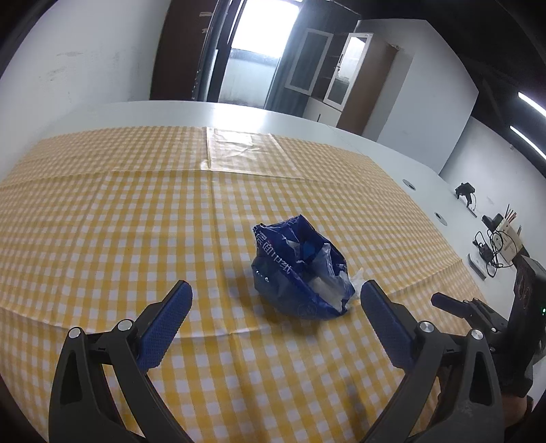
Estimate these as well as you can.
Prompt: Locate the yellow checked tablecloth with one point. It may not be in the frame, in which case answer "not visible".
Response: column 137, row 211

Prompt: Point to a crumpled blue plastic bag. It may not be in the frame, in which case answer "not visible".
Response: column 300, row 269

Prompt: Find the white table and give the pixel. It may not be in the frame, in which case answer "not visible".
Response: column 336, row 137

